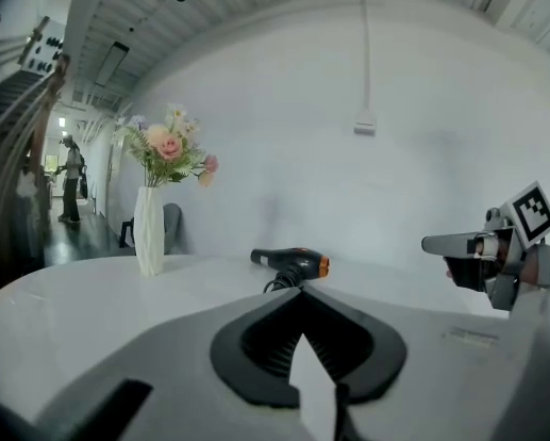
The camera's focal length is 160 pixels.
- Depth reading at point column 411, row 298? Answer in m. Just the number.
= 0.347
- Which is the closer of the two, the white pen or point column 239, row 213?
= not in frame
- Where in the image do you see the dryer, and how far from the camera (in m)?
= column 293, row 258, 0.421 metres
